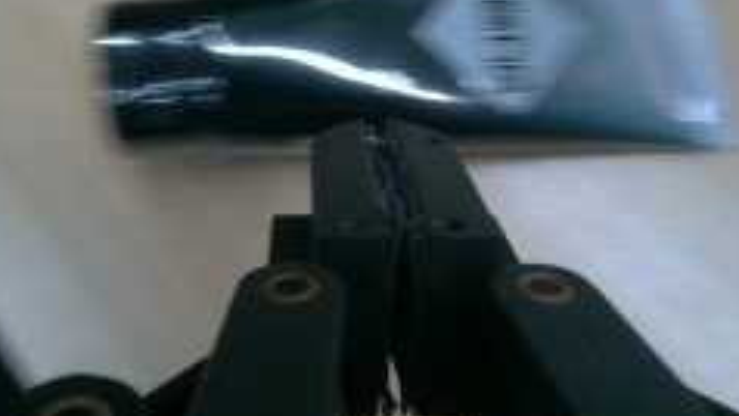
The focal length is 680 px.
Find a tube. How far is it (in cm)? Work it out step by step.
Location: (535, 38)
Edge pixels: (104, 29), (709, 29)
Size in the image = 709 - 104 = 605 px
Actual size ≈ 15.1 cm
Distance from the camera = focal length * actual size / size in the image = 680 * 15.1 / 605 = 17.0 cm
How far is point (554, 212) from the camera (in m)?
0.167
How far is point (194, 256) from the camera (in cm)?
17.3
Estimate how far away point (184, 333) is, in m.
0.169
